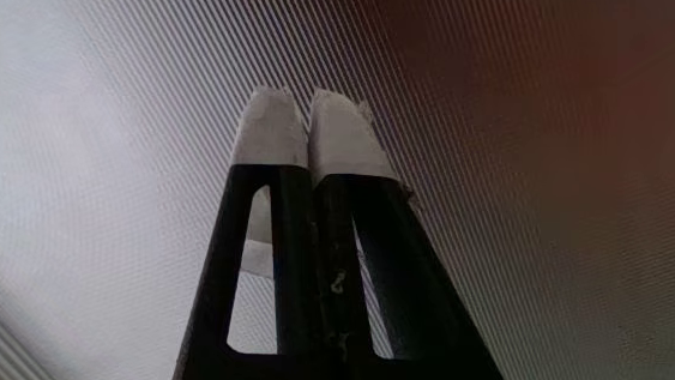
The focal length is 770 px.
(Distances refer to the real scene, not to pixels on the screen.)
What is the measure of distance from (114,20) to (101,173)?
7.89 inches

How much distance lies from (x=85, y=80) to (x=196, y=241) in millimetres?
220

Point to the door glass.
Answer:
(42,1)

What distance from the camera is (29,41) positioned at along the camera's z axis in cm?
69.1

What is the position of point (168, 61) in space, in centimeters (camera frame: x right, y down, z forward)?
(-15.1, -11.4, 67.6)

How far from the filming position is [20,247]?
926mm

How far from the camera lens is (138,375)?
1.079 meters

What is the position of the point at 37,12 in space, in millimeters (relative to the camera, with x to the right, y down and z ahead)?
(-270, -160, 666)

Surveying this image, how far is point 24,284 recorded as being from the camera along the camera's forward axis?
3.226 feet

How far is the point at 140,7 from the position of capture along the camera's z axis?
0.640m

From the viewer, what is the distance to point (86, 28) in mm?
667

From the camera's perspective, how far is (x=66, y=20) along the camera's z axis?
2.186 ft

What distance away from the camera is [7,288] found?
3.272ft
